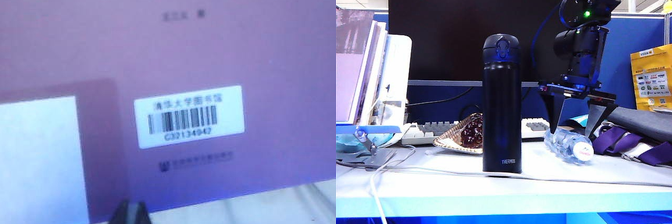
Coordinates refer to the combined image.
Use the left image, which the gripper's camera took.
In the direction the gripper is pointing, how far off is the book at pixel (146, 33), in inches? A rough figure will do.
2 in.

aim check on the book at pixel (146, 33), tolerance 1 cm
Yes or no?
No.

